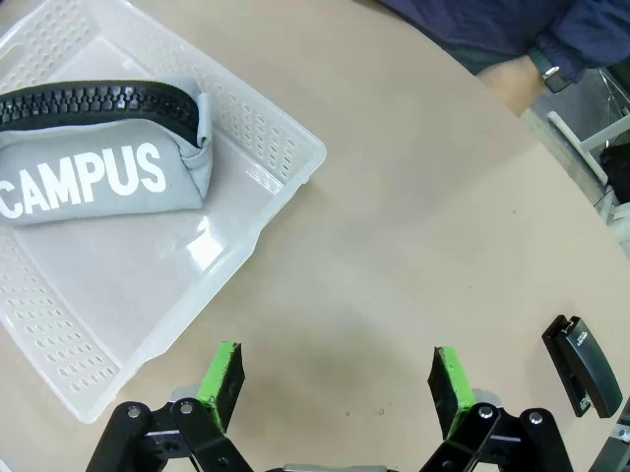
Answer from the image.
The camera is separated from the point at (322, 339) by 0.25 m.
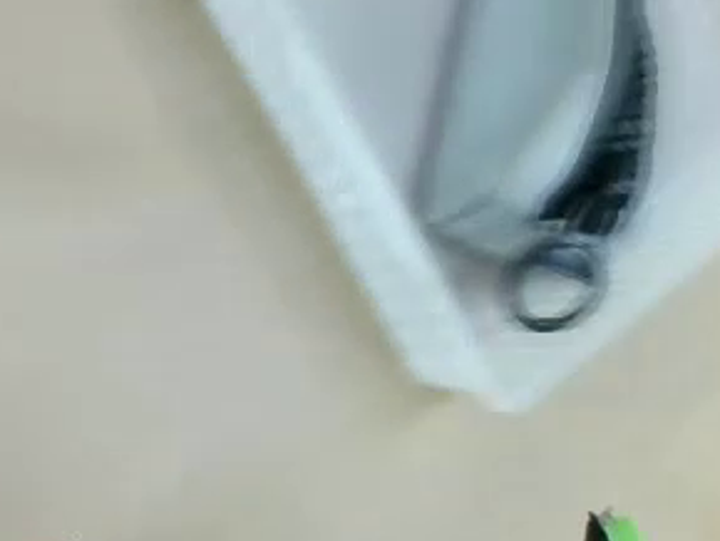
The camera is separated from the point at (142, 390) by 0.34 m.
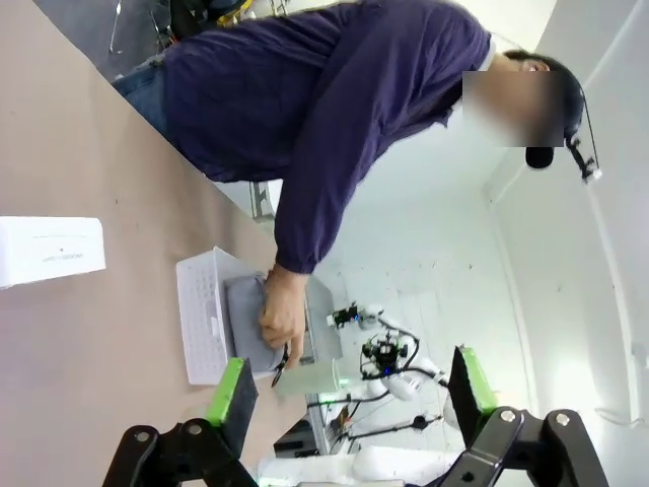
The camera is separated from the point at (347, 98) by 0.52 m.
